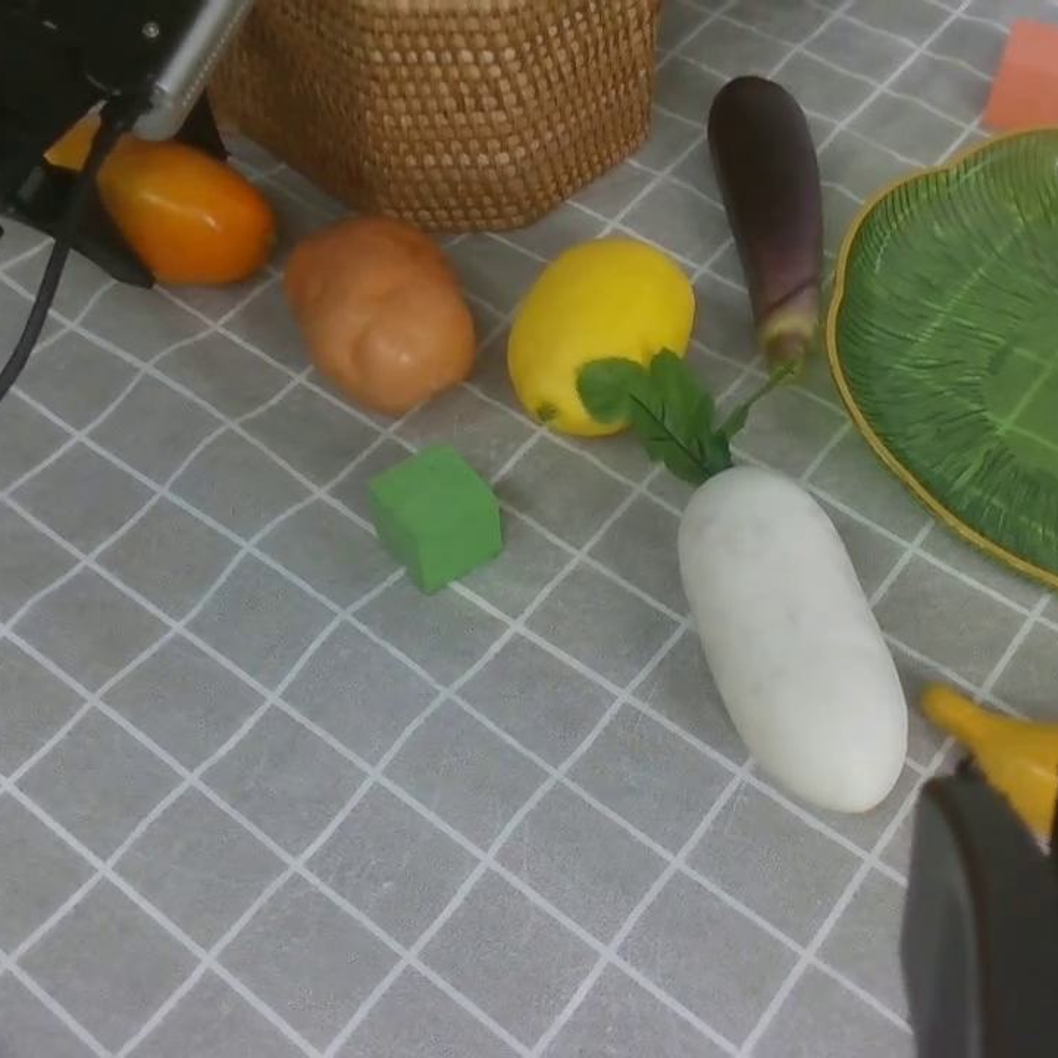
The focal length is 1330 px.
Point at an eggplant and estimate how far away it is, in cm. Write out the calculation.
Pixel: (760, 137)
Endpoints: (730, 230), (820, 208)
Apparent span = √((820 − 730)² + (230 − 208)²) = 93 px
Actual span ≈ 3.8 cm
Depth = focal length × actual span / apparent span = 1330 × 3.8 / 93 = 54.3 cm
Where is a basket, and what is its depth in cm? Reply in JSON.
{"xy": [453, 108], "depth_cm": 53.9}
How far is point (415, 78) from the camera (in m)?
0.527
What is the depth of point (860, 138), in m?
0.638
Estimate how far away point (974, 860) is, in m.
0.095
